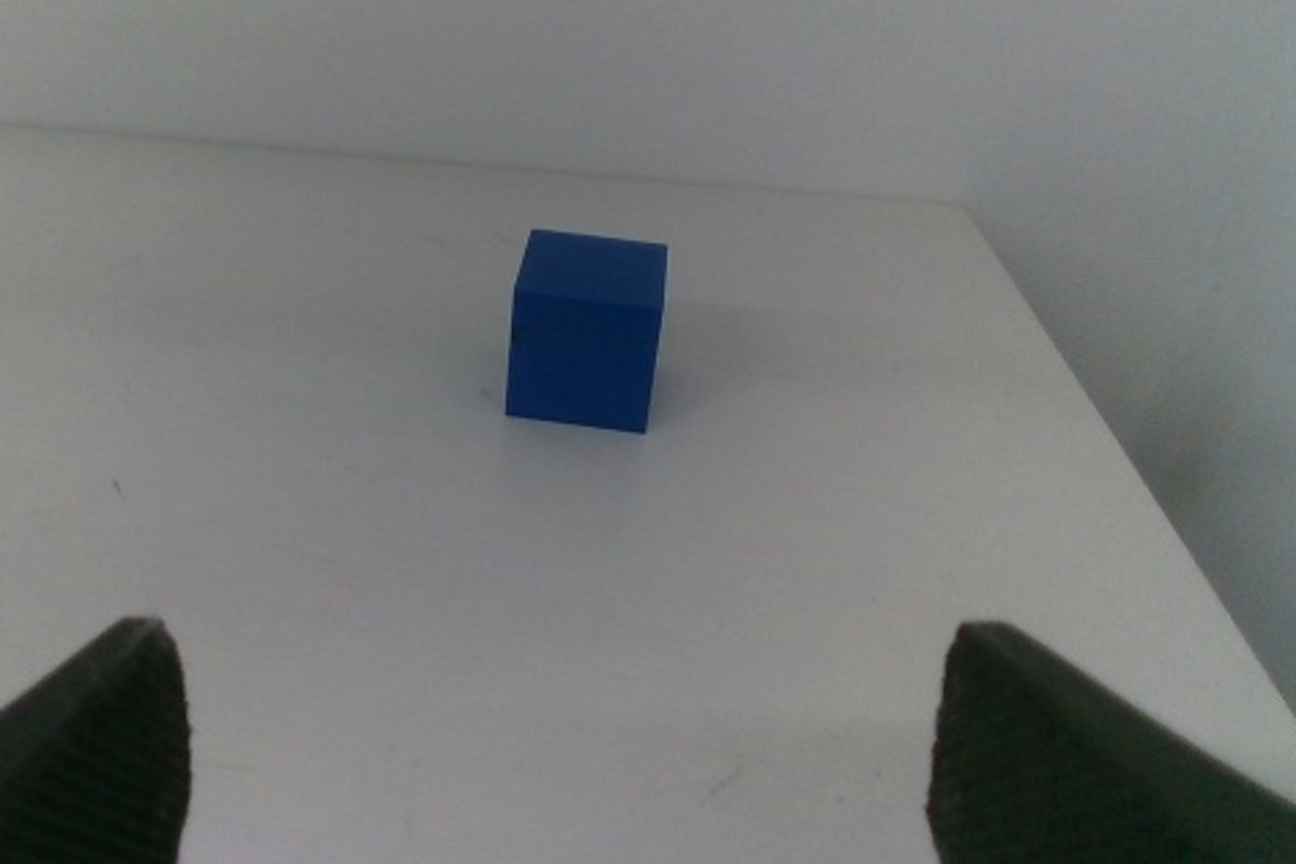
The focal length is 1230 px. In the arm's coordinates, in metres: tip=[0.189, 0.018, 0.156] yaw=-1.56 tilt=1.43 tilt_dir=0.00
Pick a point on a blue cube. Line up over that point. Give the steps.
Blue cube: pixel (591, 280)
Where the gripper would land: below the image
Offset right in the image ≈ 0.029 m
Offset up in the image ≈ 0.304 m
Image right, in the arm's axes = (cos(yaw), sin(yaw)) = (cos(-1.56), sin(-1.56)) = (0.011, -1.000)
Image up, in the arm's axes = (-sin(yaw), cos(yaw)) = (1.000, 0.011)
Move = offset right * image right + offset up * image up = 0.029 * (0.011, -1.000) + 0.304 * (1.000, 0.011) = (0.304, -0.026) m
Target = tip + move = (0.189, 0.018) + (0.304, -0.026) = (0.493, -0.008) m
Distance to move = sqrt(0.304^2 + (-0.026)^2) = 0.305 m
Lined up to begin with (within 0.02 m)? 0.305 >= 0.02, so no
